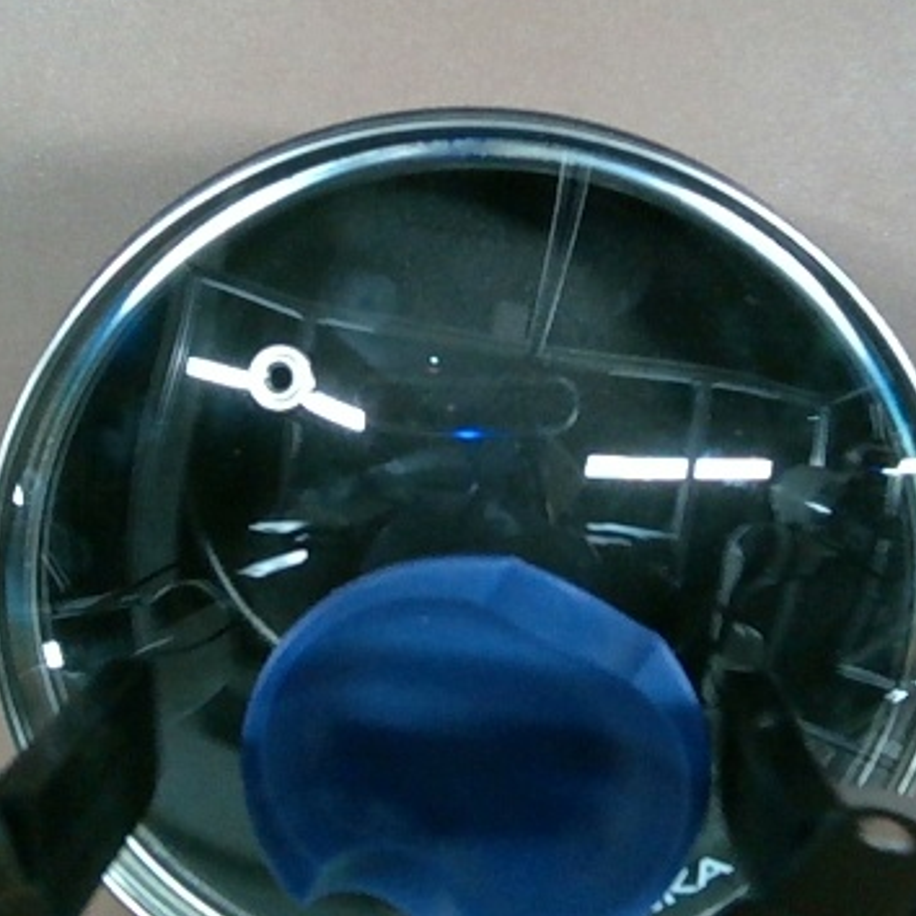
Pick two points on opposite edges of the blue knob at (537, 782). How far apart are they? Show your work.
Physical size ≈ 6.1 cm
Endpoints: (263, 672), (692, 845)
Size in the image = √((692 - 263)² + (845 - 672)²) = 463 px
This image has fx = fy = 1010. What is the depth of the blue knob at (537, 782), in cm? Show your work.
Distance = focal length · physical size / size in the image = 1010 · 6.1 / 463 = 13.3 cm
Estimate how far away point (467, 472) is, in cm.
19.8
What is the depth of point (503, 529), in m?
0.199
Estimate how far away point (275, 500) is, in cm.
19.6
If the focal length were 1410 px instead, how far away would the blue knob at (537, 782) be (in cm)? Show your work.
Distance = focal length · physical size / size in the image = 1410 · 6.1 / 463 = 18.6 cm
